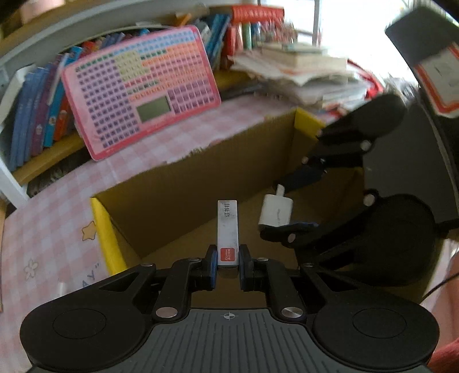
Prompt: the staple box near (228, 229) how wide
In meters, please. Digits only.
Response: 0.015

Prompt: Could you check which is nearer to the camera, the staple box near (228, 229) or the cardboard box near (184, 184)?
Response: staple box

